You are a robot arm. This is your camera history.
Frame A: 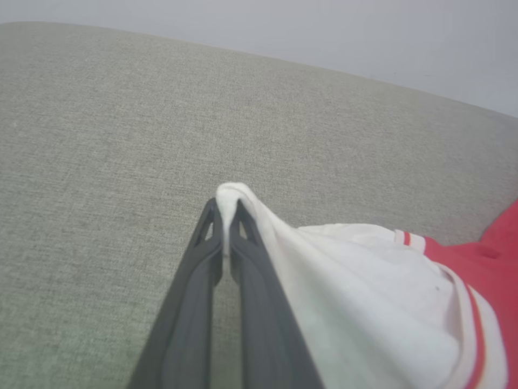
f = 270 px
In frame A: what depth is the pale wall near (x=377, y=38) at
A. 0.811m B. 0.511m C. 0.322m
B

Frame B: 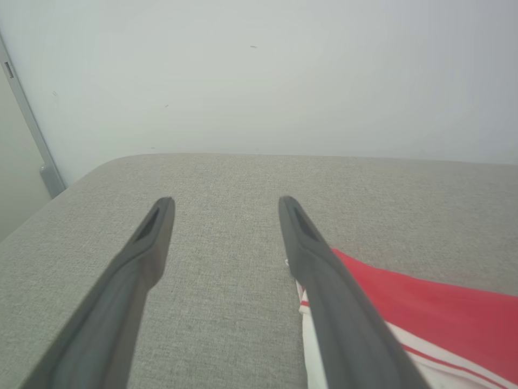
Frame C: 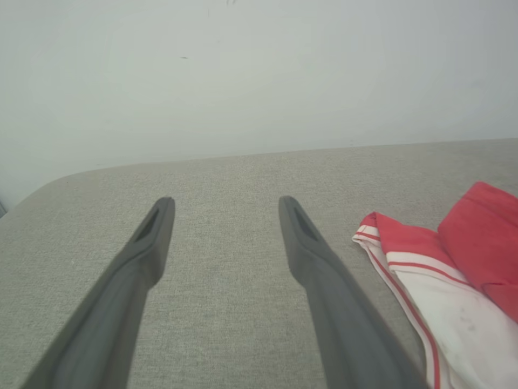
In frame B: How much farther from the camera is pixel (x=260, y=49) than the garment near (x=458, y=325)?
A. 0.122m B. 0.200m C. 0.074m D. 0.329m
D

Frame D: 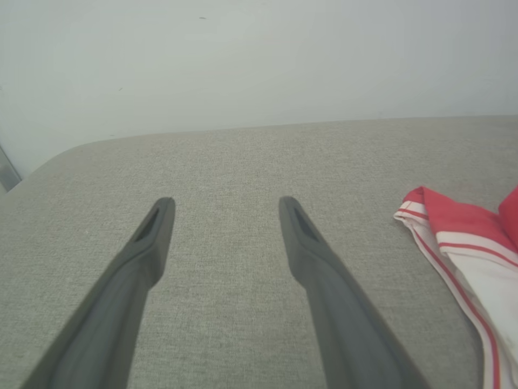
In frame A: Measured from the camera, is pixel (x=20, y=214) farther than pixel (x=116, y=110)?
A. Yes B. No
B

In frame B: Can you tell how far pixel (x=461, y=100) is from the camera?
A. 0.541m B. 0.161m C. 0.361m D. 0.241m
A

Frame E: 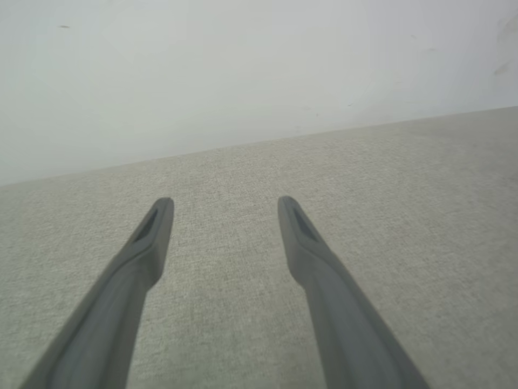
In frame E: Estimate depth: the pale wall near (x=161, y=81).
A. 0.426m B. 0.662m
A

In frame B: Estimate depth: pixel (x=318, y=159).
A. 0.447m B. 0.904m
A

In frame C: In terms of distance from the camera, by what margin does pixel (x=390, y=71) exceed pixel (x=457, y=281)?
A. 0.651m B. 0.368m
B

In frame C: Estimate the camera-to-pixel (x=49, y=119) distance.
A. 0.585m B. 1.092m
A

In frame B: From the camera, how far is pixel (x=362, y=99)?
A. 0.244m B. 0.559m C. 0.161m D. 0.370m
B

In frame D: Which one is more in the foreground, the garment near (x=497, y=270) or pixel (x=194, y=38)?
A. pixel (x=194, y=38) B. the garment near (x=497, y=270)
B

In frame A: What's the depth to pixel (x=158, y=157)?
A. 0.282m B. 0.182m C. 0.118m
B

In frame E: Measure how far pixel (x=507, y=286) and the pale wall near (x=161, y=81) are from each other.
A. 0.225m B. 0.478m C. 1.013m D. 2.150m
B

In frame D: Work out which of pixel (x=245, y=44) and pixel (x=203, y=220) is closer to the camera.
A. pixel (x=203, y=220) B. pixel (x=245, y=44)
A

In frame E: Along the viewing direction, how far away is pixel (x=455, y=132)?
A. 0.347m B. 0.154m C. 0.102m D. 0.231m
A

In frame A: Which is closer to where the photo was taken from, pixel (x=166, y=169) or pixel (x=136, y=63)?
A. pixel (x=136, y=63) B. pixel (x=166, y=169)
B

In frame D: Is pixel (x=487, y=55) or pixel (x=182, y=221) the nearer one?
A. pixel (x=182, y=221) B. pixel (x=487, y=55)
A

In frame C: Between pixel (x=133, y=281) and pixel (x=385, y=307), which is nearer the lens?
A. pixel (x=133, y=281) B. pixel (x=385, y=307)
A

